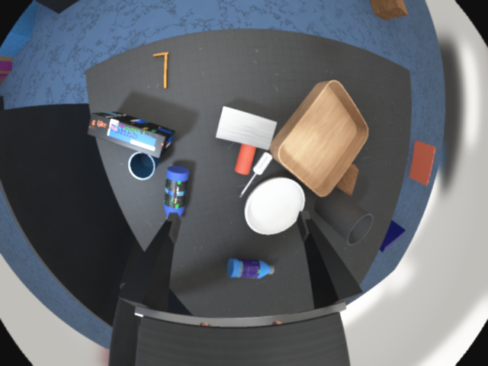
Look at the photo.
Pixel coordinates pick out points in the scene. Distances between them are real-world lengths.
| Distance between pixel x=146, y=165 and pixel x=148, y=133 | 11.8 cm |
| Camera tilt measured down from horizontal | 64° |
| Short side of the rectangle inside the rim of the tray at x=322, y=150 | 18.2 cm |
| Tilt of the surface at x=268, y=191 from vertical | 90° |
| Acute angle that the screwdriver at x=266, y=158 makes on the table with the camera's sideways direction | 56° |
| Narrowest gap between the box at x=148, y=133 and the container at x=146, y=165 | 0.8 cm |
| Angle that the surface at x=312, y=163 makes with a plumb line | 90° |
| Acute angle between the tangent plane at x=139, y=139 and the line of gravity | 90° |
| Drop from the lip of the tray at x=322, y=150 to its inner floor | 4.2 cm |
